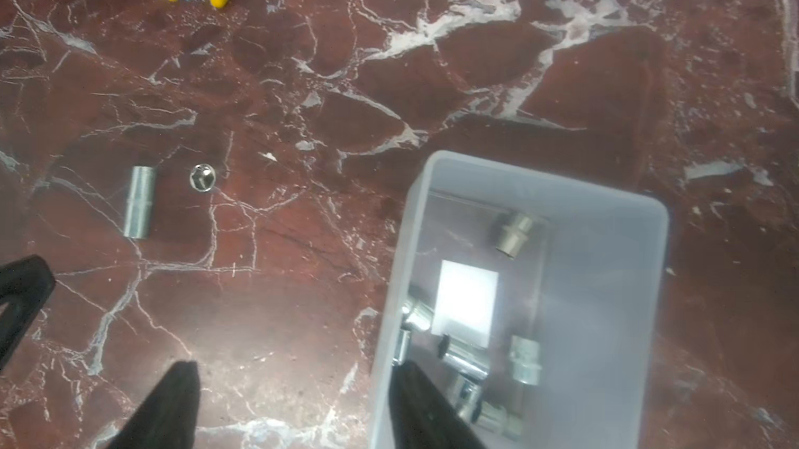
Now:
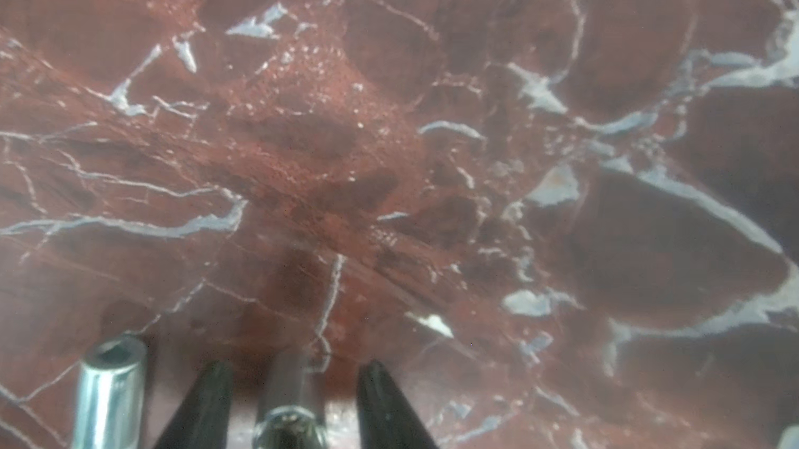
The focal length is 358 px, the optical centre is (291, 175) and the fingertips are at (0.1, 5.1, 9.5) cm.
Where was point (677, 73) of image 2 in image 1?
[352, 56]
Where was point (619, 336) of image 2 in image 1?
[342, 156]
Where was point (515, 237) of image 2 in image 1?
[298, 120]
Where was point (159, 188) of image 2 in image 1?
[164, 110]
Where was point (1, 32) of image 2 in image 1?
[111, 59]
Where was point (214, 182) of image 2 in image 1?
[185, 106]
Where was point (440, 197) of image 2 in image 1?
[269, 106]
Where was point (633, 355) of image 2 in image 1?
[348, 164]
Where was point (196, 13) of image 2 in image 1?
[180, 48]
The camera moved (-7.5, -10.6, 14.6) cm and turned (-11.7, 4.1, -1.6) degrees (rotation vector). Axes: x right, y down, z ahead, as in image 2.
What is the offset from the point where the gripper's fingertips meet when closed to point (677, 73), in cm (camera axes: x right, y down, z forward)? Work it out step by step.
In image 1: (352, 56)
Lens distortion: small
With the camera's turn undone = (352, 56) rotated by (11.7, -4.1, 1.6) degrees = (335, -29)
Shift in x = 335 - 677 = -342 px
Pixels from centre = 335 - 291 = 44 px
Depth = (focal length * move right - pixels from centre * move ahead) / shift = (358 * (-7.5) - 44 * 14.6) / (-342) = (-2685 - 642.4) / (-342) = -3327.4 / (-342) = 9.7 cm
Right of the camera ≈ 10.5 cm
Down from the camera ≈ -2.6 cm
From the fingertips = (right, down, depth) - fingertips = (10.5, -2.6, 9.7) - (0.1, 5.1, 9.5) = (10.4, -7.7, 0.2) cm
Between the fingers? no
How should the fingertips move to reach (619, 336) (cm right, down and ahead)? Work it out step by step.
In image 1: (342, 156)
Lens distortion: small
With the camera's turn undone = (342, 156) rotated by (11.7, -4.1, 1.6) degrees = (319, 82)
Shift in x = 319 - 619 = -300 px
Pixels from centre = 319 - 291 = 28 px
Depth = (focal length * move right - pixels from centre * move ahead) / shift = (358 * (-7.5) - 28 * 14.6) / (-300) = (-2685 - 408.8) / (-300) = -3093.8 / (-300) = 10.3 cm
Right of the camera ≈ 9.5 cm
Down from the camera ≈ 4.3 cm
From the fingertips = (right, down, depth) - fingertips = (9.5, 4.3, 10.3) - (0.1, 5.1, 9.5) = (9.4, -0.8, 0.8) cm
Between the fingers? no
